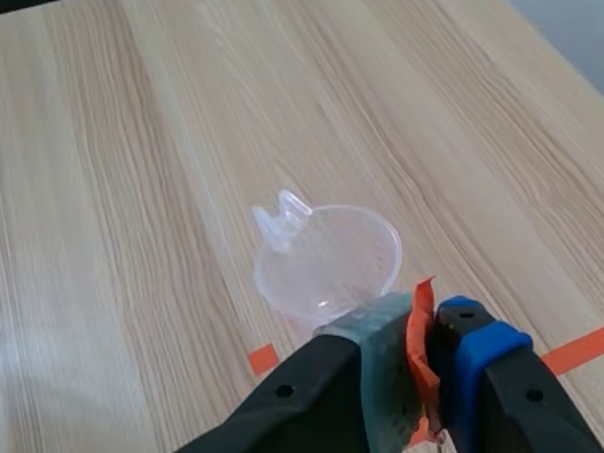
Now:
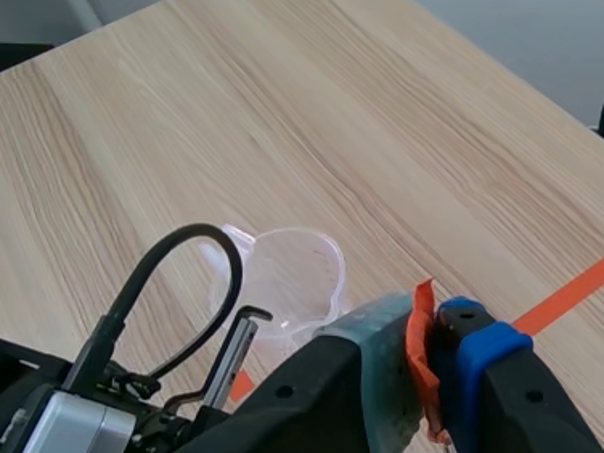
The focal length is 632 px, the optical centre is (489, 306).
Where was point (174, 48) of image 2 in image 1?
[256, 4]
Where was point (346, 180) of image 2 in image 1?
[409, 169]
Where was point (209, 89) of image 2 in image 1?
[285, 50]
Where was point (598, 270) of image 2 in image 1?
out of view
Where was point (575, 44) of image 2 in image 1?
out of view
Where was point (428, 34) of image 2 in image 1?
[516, 36]
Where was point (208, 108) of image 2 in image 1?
[280, 69]
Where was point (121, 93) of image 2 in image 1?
[195, 39]
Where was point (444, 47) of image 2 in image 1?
[530, 52]
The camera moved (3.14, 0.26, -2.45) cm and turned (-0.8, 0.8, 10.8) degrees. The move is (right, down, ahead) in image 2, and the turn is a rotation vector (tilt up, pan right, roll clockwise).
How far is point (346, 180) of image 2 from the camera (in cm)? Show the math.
Match in image 1: (409, 169)
Lens distortion: small
Without the rotation = (409, 169) rotated by (0.8, -0.8, -10.8) degrees = (375, 178)
Shift in x = 375 - 346 = 29 px
Pixels from centre = 375 - 489 = -114 px
Depth = (focal length * move right - pixels from centre * move ahead) / shift = (632 * 3.14 - (-114) * (-2.45)) / 29 = (1984.48 - 279.3) / 29 = 1705.18 / 29 = 58.8 cm
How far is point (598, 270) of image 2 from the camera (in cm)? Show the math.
Match in image 1: out of view, so can't triangulate
Depth: about 51.7 cm
